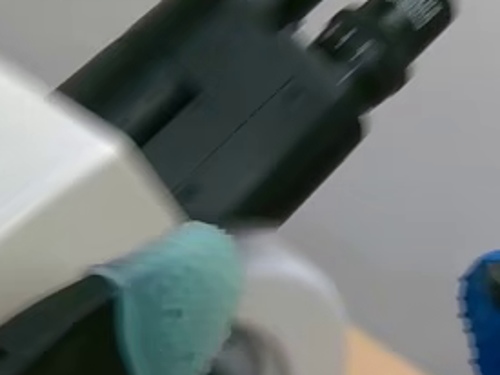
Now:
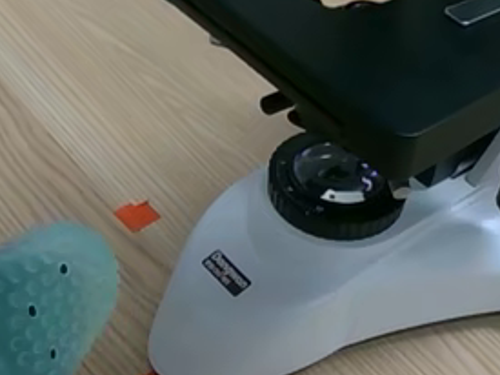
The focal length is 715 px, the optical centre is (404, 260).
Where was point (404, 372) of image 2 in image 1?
out of view
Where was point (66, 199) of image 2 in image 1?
out of view
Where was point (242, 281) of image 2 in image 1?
out of view
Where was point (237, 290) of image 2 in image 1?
out of view
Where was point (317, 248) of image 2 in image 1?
out of view
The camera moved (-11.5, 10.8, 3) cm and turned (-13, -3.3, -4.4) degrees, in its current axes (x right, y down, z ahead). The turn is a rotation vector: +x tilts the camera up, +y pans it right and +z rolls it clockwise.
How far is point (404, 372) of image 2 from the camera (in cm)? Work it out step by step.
Match in image 1: out of view, so can't triangulate
Depth: about 36.0 cm
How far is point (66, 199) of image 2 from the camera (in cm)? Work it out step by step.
Match in image 1: out of view, so can't triangulate
Depth: about 38.9 cm
